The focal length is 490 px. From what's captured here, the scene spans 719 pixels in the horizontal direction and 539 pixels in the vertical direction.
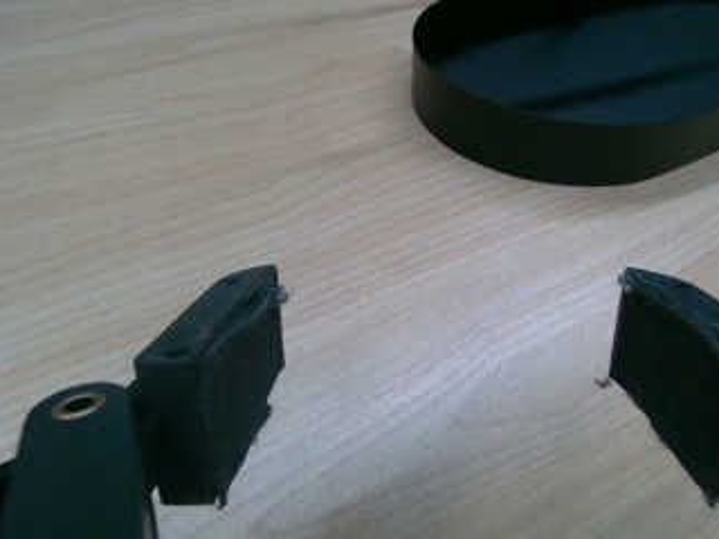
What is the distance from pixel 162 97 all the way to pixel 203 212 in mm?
102

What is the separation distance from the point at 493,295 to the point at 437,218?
4.3 centimetres

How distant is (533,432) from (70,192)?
0.21 metres

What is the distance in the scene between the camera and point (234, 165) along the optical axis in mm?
225

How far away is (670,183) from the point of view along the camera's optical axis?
0.20 metres

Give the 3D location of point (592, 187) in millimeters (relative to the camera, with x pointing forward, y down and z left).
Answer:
(203, -36, -101)

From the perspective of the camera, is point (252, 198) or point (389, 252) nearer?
point (389, 252)

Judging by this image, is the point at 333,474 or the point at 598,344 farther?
the point at 598,344

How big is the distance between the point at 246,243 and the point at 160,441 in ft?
0.41

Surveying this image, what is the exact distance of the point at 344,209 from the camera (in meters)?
0.20

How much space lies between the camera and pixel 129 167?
22.7cm

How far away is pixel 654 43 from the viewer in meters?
0.29

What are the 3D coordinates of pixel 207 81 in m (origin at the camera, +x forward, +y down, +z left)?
(0.278, -0.104, 0.083)

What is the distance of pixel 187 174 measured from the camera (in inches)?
8.74

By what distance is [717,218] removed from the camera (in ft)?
0.61

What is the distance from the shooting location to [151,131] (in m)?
0.25

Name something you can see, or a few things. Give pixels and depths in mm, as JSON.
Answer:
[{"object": "tray", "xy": [553, 158], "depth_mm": 197}]

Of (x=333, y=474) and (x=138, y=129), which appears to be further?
(x=138, y=129)
